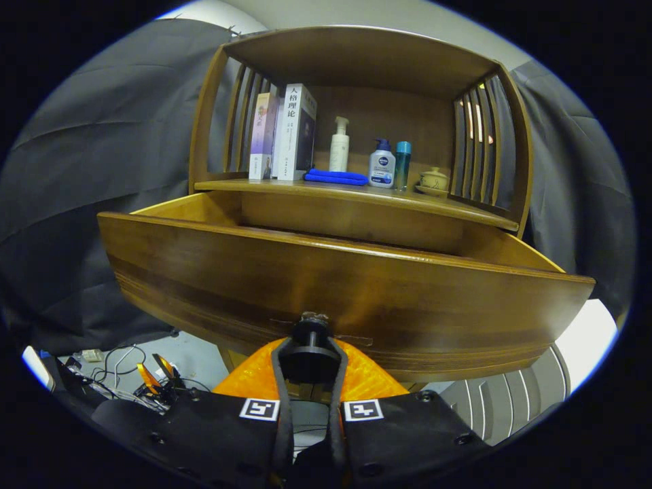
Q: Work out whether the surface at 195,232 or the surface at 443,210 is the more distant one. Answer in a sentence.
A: The surface at 443,210 is farther.
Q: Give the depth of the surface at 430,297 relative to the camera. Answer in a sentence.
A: I'd say 125 millimeters.
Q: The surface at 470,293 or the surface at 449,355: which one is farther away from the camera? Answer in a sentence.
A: It would be the surface at 449,355.
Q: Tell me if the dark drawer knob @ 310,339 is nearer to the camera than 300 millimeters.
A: yep
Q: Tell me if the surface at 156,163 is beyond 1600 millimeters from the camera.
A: nope
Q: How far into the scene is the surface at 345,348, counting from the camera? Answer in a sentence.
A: It's 123 millimeters away.
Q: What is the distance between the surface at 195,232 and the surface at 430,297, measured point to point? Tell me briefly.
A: 161 millimeters
